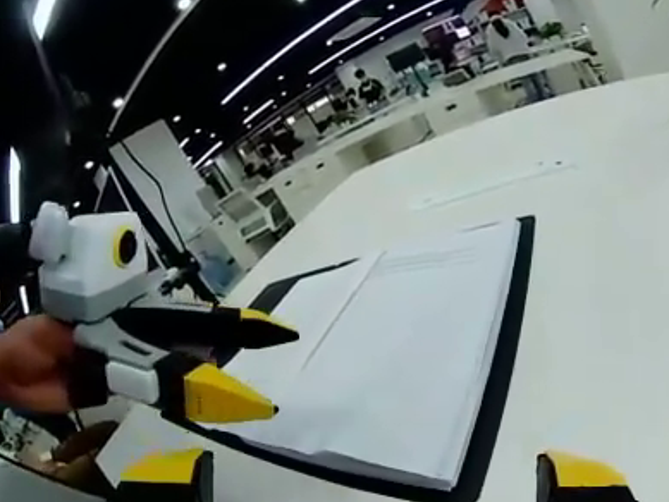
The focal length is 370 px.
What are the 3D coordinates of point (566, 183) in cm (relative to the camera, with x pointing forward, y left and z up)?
(39.3, -29.2, 9.7)

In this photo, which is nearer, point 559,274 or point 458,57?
point 559,274

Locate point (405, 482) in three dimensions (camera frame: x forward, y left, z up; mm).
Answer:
(182, -40, -137)

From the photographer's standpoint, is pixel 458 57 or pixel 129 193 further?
pixel 458 57

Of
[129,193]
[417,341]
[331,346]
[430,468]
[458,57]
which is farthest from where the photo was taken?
[458,57]

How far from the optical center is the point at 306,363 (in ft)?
1.150

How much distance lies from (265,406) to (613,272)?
0.270 m

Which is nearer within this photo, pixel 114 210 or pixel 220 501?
pixel 220 501

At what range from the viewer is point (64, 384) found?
0.645ft

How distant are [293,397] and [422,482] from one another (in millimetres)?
164

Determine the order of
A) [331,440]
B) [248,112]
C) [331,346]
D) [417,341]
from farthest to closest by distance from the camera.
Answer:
1. [248,112]
2. [331,346]
3. [417,341]
4. [331,440]

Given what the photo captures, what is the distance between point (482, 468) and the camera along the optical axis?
0.163 m

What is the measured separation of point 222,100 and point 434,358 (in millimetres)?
6054

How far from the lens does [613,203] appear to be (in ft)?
0.978

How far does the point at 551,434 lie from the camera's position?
0.156 metres

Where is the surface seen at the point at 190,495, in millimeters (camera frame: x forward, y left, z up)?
(98, 53, -82)

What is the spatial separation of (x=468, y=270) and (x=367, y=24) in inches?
250.43

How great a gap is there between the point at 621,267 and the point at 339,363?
0.261 metres

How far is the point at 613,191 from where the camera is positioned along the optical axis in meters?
0.316

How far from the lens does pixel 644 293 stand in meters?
0.189

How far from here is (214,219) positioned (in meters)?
3.906

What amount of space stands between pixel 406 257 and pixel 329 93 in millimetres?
6038

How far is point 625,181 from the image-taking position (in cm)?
31.8
